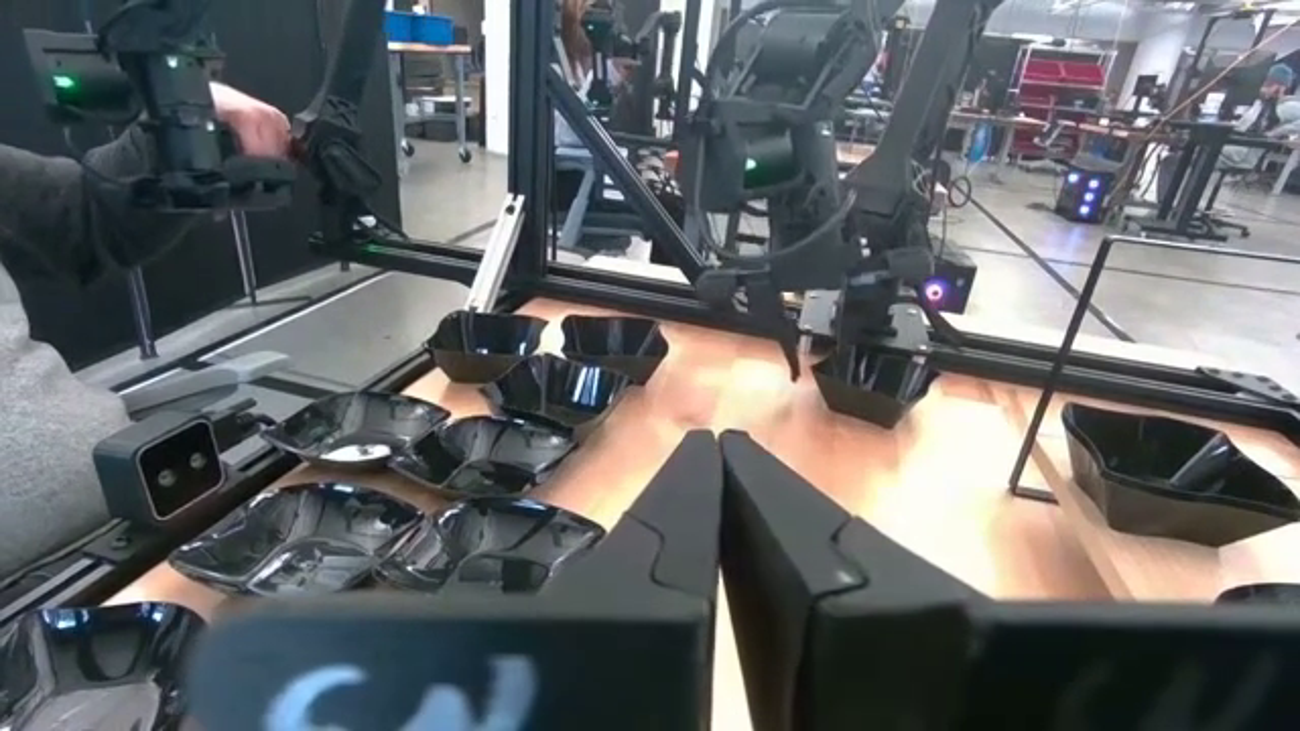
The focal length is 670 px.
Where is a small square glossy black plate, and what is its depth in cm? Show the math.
Pixel: (354, 427)
Endpoints: (265, 431), (429, 431)
Size in the image = 429 − 265 = 164 px
Actual size ≈ 8.8 cm
Distance from the camera = focal length × actual size ÷ size in the image = 670 × 8.8 ÷ 164 = 36.0 cm
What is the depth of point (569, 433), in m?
0.397
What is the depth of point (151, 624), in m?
0.243
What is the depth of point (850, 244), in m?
0.476
